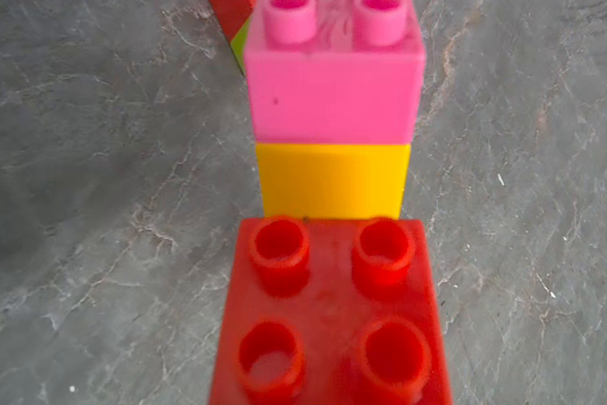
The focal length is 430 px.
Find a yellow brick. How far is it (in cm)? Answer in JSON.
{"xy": [319, 181], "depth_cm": 9.2}
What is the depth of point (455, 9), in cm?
33.0
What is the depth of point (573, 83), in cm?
40.8
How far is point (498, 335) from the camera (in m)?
0.280
